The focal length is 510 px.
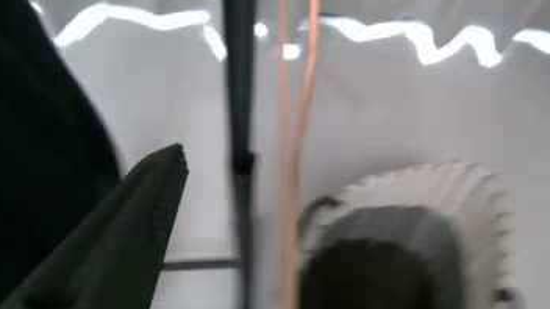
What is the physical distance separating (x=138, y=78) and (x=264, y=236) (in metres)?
0.521

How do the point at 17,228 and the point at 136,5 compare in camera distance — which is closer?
the point at 17,228

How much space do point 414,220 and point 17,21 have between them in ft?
2.461

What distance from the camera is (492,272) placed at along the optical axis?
0.745 metres

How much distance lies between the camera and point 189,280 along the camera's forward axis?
1136mm

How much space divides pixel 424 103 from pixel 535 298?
58.7cm

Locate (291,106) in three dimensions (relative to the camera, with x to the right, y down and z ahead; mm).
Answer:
(46, -126, 1339)

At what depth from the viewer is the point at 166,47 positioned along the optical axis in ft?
4.521

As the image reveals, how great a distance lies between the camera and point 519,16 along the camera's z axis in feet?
4.342

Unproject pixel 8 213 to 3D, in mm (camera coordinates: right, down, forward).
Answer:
(-233, 52, 471)

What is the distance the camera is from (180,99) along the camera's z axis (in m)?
1.324

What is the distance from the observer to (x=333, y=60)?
1.410 meters

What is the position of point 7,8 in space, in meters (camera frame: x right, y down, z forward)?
(-0.210, -0.115, 0.426)

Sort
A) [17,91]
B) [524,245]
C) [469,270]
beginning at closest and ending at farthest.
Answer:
[17,91] < [469,270] < [524,245]

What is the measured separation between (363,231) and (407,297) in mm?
204

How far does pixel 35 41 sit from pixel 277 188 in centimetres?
83.0

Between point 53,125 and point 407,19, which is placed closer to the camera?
point 53,125

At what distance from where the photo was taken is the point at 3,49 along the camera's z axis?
425 mm

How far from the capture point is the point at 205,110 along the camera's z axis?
131.8cm

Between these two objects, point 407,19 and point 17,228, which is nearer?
point 17,228

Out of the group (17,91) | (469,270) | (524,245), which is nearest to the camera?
(17,91)

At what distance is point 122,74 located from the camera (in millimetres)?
1338

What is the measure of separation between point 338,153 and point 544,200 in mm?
568
